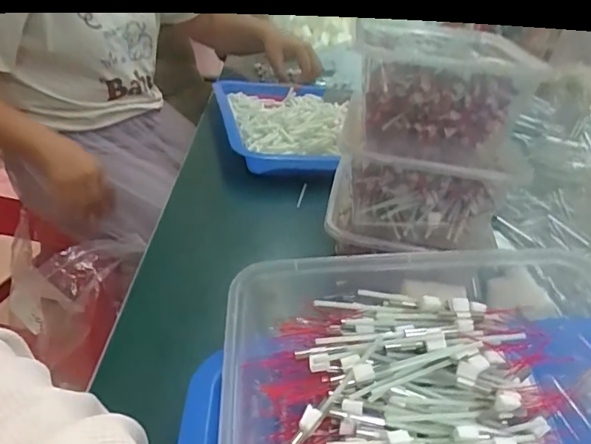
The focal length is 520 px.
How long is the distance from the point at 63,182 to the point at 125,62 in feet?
0.78

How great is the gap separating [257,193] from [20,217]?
0.56 m

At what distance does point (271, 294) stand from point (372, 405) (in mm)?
69

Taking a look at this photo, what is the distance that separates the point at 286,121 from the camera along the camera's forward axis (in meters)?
0.64

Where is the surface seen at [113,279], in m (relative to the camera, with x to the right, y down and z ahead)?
(-0.283, 0.089, 0.806)

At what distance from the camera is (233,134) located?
838 millimetres

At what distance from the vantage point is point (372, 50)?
322 mm

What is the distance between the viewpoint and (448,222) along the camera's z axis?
1.158ft

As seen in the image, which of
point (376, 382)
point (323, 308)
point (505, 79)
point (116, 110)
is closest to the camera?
point (376, 382)

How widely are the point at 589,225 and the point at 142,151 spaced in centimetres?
74.4

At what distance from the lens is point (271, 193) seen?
1.783ft

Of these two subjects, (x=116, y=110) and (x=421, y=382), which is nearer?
(x=421, y=382)

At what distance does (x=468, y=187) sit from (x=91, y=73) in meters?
0.70

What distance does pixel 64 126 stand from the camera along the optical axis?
2.873ft

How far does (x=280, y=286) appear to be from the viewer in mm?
249

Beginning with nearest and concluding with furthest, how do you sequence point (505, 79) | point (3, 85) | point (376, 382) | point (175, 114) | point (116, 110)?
point (376, 382)
point (505, 79)
point (3, 85)
point (116, 110)
point (175, 114)

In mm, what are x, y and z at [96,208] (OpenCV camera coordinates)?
(-324, -23, 844)

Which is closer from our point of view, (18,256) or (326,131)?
(326,131)

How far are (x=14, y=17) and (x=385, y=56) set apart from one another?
23.19 inches

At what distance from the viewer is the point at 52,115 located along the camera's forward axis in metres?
0.87

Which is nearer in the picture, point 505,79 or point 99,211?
point 505,79

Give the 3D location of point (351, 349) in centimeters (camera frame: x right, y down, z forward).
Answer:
(2.5, 5.6, 22.9)

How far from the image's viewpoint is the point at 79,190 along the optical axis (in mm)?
735
